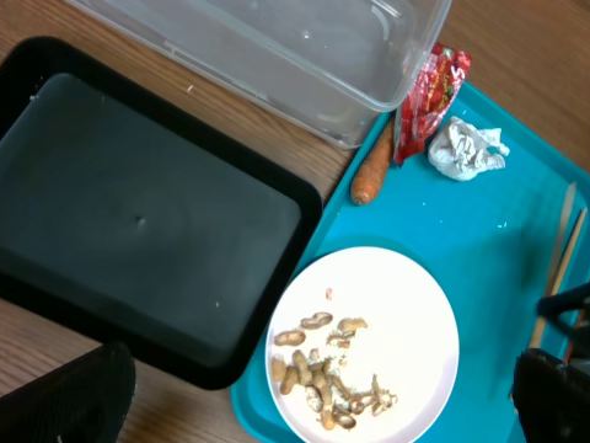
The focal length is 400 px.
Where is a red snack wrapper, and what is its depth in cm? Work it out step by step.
Pixel: (429, 99)
Edges: (394, 159), (456, 50)
Size in the image = √((456 - 394)² + (159 - 50)²) = 125 px
True size ≈ 13.0 cm
Distance from the camera = focal length · true size / size in the image = 400 · 13.0 / 125 = 41.6 cm
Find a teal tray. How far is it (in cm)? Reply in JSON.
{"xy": [473, 228], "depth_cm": 43.1}
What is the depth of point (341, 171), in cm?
40.1
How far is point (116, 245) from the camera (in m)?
0.333
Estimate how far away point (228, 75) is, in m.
0.374
